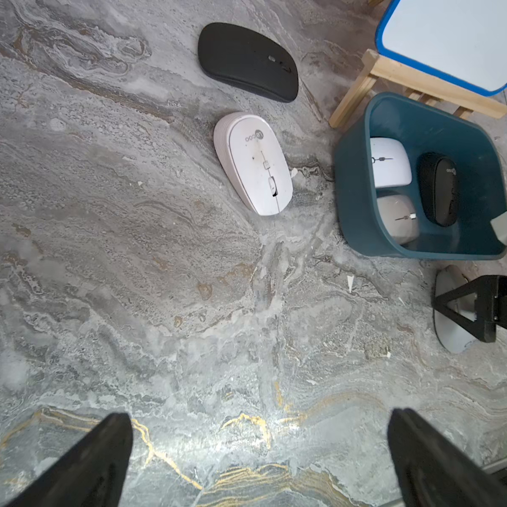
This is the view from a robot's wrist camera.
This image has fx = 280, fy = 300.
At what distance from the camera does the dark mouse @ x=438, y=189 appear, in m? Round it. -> Somewhere near 0.37 m.
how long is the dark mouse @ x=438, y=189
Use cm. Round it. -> Probably 9 cm.
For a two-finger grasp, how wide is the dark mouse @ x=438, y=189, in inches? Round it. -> Just about 2 in.
